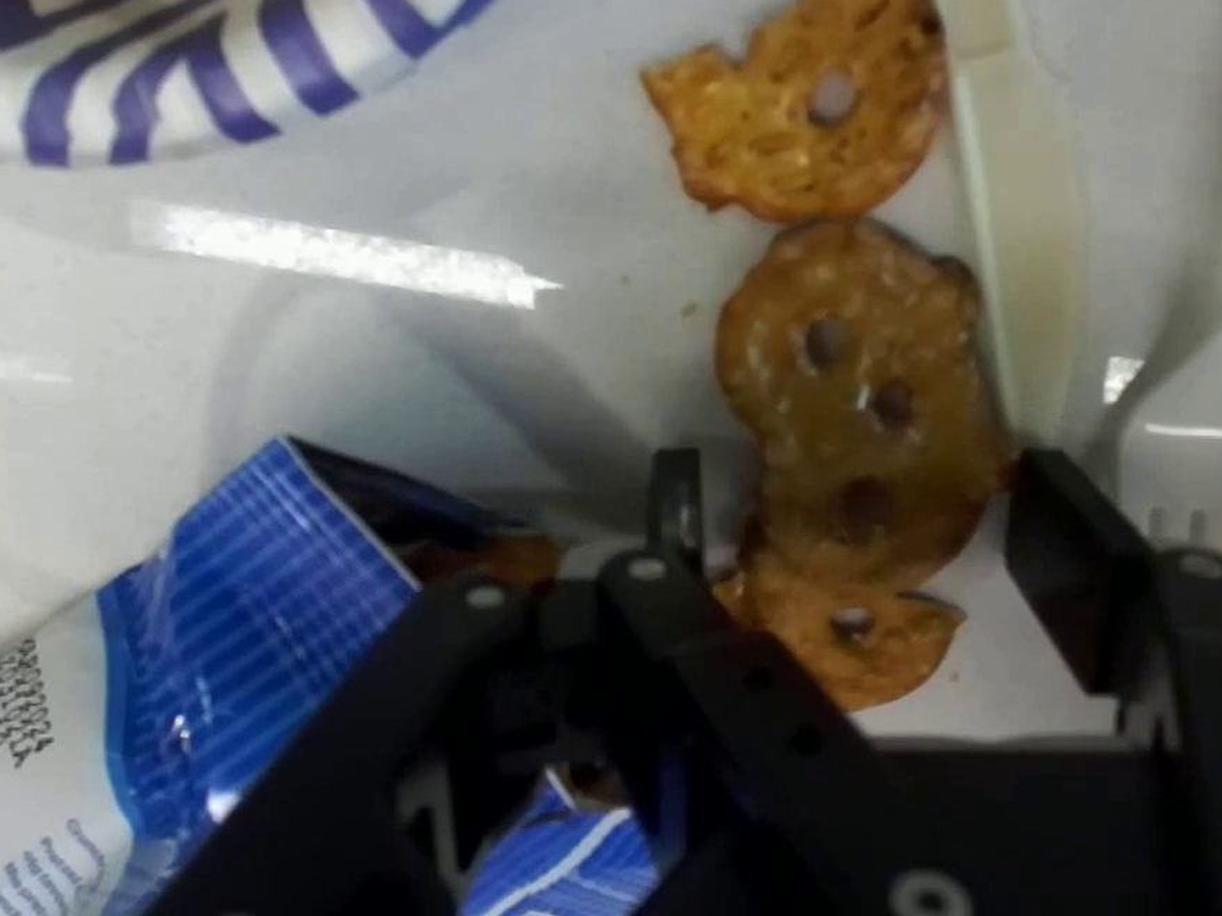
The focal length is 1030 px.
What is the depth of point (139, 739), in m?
0.16
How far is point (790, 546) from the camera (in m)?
0.17
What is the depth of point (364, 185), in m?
0.16
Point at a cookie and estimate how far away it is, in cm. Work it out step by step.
Location: (780, 156)
Endpoints: (681, 180), (941, 41)
Size in pixels = √((941 − 681)² + (180 − 41)²) = 295 px
Real size ≈ 4.1 cm
Distance = focal length × real size ÷ size in pixels = 1030 × 4.1 ÷ 295 = 14.3 cm
